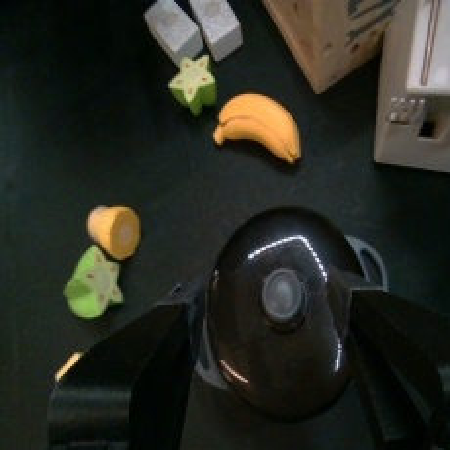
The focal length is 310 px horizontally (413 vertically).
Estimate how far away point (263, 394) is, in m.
0.192
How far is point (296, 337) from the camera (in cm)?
19.4
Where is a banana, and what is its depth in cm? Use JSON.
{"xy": [261, 128], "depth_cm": 29.3}
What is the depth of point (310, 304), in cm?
19.7
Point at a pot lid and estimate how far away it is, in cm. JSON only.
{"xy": [284, 306], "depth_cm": 18.8}
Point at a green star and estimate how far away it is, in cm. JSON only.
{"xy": [192, 83], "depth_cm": 31.7}
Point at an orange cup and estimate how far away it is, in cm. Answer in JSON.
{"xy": [114, 231], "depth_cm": 28.6}
